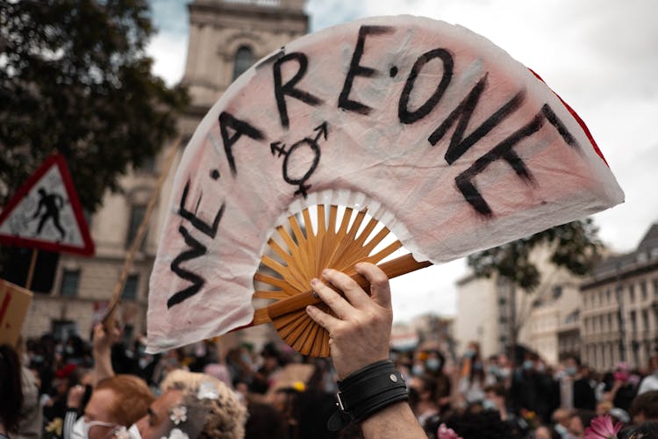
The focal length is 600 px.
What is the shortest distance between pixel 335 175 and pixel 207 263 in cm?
48

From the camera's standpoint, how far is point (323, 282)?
1.51 m

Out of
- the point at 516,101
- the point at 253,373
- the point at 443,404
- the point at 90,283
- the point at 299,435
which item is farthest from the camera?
the point at 90,283

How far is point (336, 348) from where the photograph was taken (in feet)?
4.22

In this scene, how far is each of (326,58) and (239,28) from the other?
115 feet

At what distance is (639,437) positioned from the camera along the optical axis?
174 centimetres

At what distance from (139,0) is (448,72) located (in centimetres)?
1067

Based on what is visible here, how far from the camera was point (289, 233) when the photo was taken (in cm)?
177

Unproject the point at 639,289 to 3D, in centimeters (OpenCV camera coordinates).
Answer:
(3110, 699, 6047)

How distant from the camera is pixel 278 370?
9.05 meters

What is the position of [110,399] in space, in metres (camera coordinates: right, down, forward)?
(-1.08, 0.88, 2.97)

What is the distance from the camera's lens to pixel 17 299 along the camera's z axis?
128 inches

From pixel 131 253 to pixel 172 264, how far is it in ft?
3.62

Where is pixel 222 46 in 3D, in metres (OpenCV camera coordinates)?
(-6.05, -9.84, 34.25)

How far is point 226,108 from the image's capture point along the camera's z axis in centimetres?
184

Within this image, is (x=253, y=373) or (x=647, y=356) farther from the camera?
(x=647, y=356)

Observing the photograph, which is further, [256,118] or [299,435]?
[299,435]

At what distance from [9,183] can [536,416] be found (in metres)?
8.83

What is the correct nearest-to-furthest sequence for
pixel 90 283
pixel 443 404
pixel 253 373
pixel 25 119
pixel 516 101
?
pixel 516 101, pixel 443 404, pixel 253 373, pixel 25 119, pixel 90 283

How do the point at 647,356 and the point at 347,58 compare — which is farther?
the point at 647,356

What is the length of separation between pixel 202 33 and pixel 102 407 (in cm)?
3390

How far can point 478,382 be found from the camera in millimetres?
8992

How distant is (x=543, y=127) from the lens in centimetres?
141
